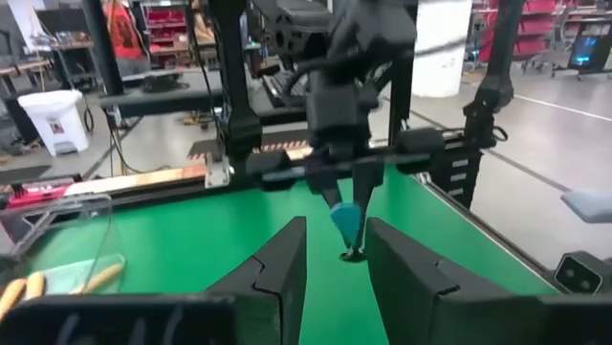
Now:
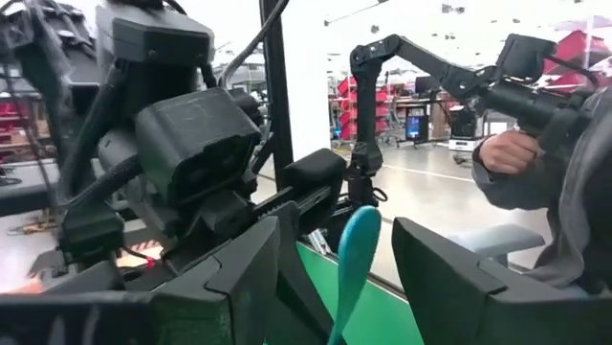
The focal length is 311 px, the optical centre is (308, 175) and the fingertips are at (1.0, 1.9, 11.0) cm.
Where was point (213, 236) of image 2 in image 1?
[332, 159]
